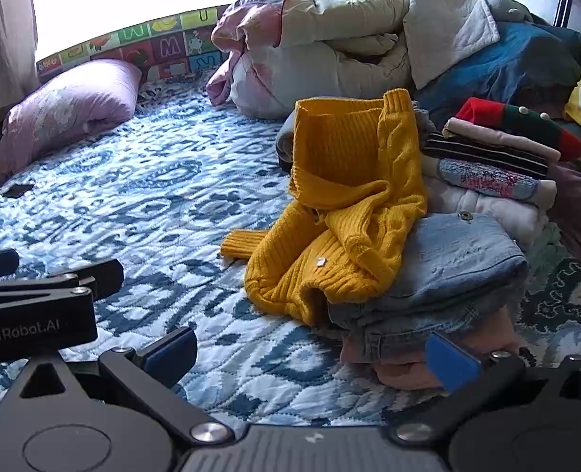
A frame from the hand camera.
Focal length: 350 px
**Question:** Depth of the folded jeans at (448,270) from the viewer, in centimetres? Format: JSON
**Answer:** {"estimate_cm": 32.2}

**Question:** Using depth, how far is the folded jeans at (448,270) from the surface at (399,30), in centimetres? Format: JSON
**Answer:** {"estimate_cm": 81.4}

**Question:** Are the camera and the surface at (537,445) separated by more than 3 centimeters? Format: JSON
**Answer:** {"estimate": true}

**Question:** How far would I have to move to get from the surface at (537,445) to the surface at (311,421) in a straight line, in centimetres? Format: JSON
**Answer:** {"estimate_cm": 29.8}

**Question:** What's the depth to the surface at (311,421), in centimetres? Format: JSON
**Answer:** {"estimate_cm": 30.2}

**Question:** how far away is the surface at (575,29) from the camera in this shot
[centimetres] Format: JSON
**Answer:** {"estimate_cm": 58.3}

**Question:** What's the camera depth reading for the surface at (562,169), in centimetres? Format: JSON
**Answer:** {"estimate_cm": 48.4}

